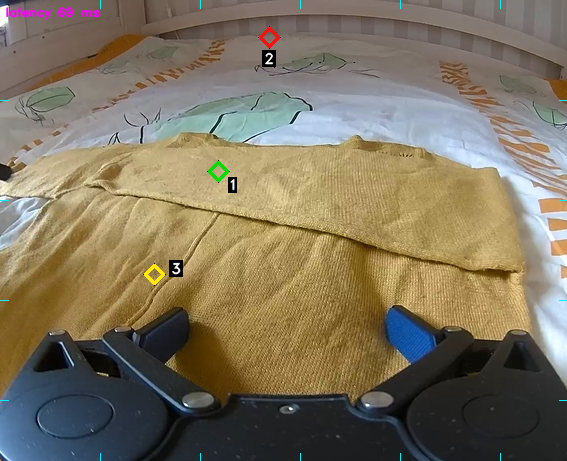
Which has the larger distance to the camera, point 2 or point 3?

point 2

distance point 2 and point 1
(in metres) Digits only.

0.931

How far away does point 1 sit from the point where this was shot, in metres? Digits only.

0.249

